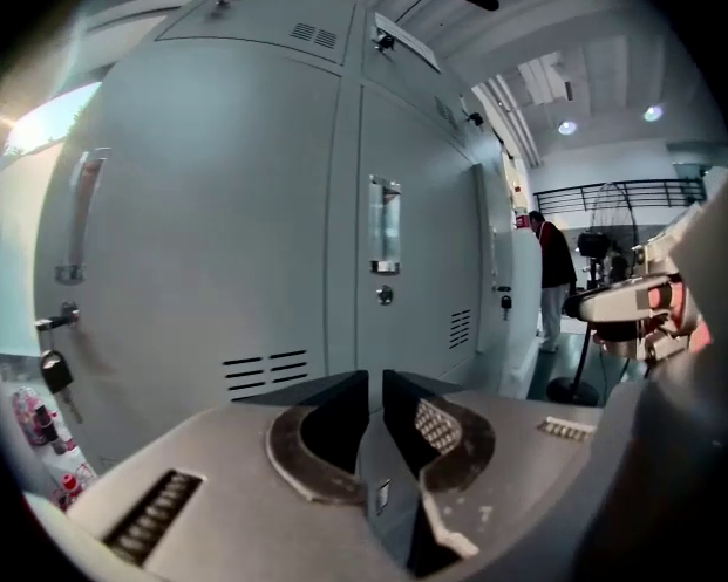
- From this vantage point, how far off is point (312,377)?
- approximately 5.9 inches
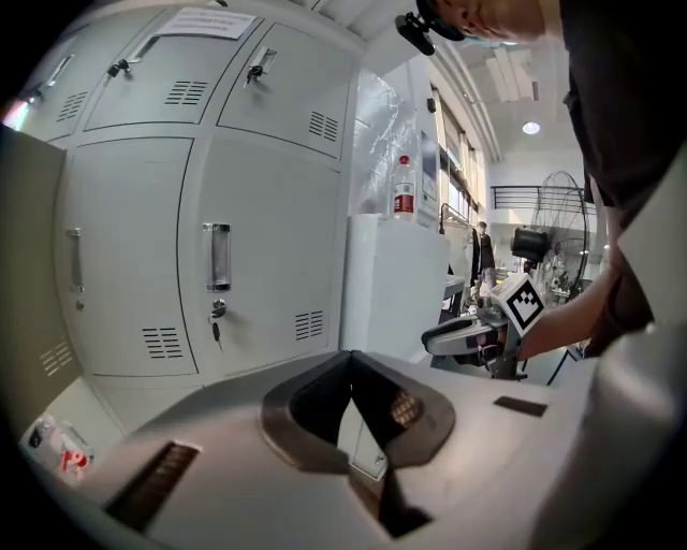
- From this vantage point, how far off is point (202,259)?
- approximately 8.1 inches
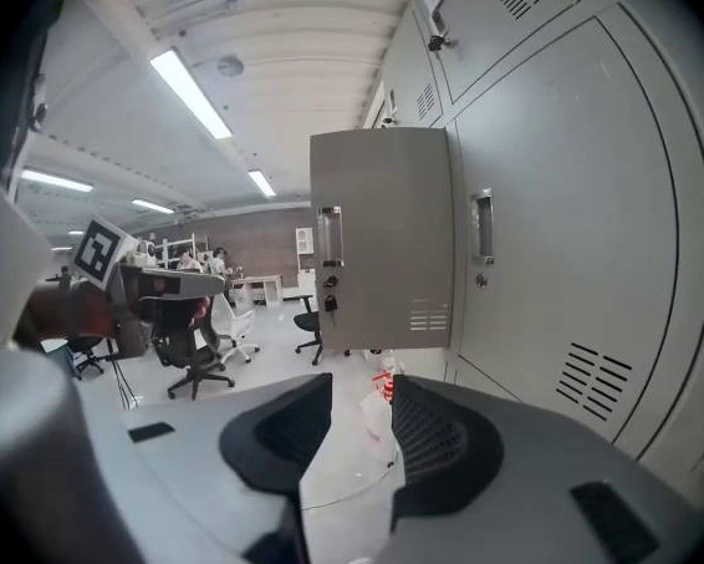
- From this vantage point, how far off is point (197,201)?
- approximately 142.1 inches
